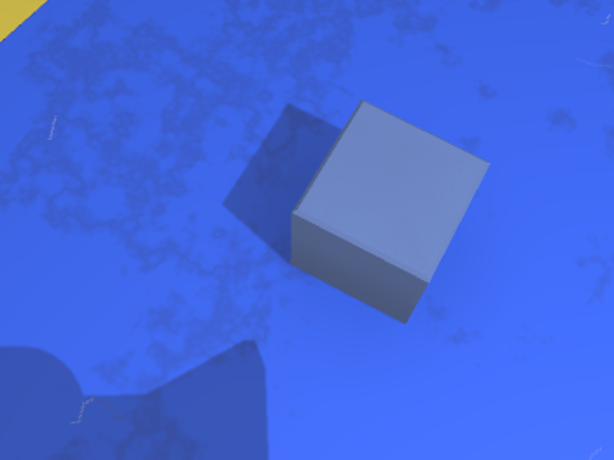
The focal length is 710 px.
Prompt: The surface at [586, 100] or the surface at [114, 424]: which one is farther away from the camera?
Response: surface at [586, 100]

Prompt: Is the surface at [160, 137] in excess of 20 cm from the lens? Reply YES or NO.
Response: YES.

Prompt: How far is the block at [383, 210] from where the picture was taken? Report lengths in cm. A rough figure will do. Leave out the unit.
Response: 22

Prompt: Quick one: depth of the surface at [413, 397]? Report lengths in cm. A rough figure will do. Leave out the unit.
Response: 24

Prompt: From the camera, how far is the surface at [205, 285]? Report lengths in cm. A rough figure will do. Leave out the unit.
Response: 26

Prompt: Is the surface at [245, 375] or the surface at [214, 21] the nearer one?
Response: surface at [245, 375]

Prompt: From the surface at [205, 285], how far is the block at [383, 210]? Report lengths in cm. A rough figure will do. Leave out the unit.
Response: 8

